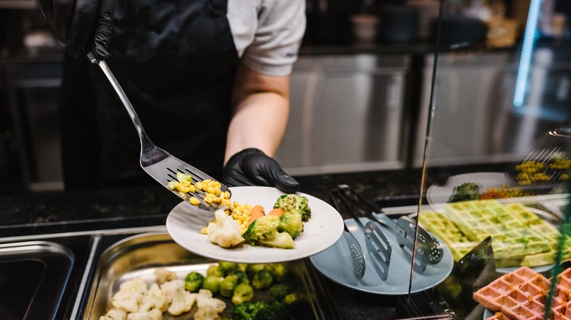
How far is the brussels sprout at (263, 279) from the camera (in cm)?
123.1
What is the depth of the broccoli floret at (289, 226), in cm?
91.5
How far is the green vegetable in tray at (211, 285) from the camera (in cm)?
120.5
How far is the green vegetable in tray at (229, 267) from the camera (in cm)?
124.4
